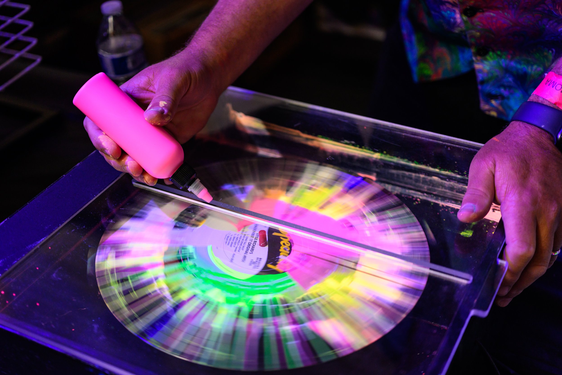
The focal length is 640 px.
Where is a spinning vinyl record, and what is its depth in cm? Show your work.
Pixel: (264, 267)
Opposite edges: (98, 280), (428, 256)
Size in the image = sqrt((428 - 98)^2 + (280 - 256)^2) = 331 px
Physical size: about 29.0 cm
Distance from the camera = focal length * physical size / size in the image = 640 * 29.0 / 331 = 56.1 cm
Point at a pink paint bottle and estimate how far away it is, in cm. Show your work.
Pixel: (136, 134)
Opposite edges: (83, 84), (209, 201)
Size in the image = sqrt((209 - 83)^2 + (201 - 84)^2) = 172 px
Physical size: about 16.0 cm
Distance from the camera = focal length * physical size / size in the image = 640 * 16.0 / 172 = 59.5 cm
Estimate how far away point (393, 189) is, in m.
0.649
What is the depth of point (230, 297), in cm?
54.3
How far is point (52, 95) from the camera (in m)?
0.862
